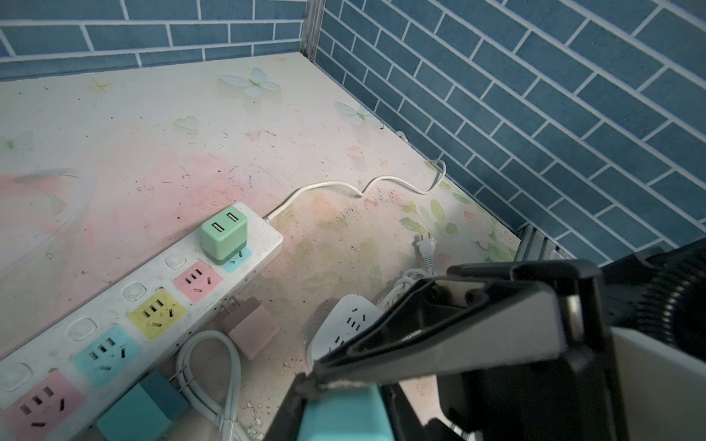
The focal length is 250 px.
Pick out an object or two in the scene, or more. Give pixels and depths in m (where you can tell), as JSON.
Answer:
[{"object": "white power strip", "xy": [263, 244], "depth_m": 0.303}, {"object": "teal plug", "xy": [344, 420], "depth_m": 0.069}, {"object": "pink plug", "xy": [250, 328], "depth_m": 0.254}, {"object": "looped white cord", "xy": [213, 344]}, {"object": "white round socket block", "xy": [344, 324], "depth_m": 0.282}, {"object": "green USB charger", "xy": [223, 236], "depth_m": 0.242}]

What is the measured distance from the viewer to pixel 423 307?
0.123 metres

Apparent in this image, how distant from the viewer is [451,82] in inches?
21.55

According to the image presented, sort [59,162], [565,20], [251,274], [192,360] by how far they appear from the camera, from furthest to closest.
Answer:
1. [565,20]
2. [59,162]
3. [251,274]
4. [192,360]

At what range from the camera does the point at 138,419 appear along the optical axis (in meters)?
0.194

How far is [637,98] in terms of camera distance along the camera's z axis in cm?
39.8

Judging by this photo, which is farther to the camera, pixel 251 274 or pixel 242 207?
pixel 242 207

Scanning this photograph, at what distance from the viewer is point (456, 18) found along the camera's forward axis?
49.1cm

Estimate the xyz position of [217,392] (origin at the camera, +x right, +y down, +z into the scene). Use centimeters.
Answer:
(-12.1, 13.7, 23.9)

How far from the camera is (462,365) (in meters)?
0.080

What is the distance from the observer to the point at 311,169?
0.447m

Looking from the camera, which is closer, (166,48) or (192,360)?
(192,360)

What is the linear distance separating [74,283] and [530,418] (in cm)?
37.8

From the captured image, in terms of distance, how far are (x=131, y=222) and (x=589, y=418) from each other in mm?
409

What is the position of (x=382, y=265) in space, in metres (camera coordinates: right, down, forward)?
(0.061, 0.036, 0.384)

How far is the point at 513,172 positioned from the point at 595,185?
13.7cm

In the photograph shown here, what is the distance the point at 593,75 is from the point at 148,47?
2.592ft

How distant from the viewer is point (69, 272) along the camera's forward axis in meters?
0.254
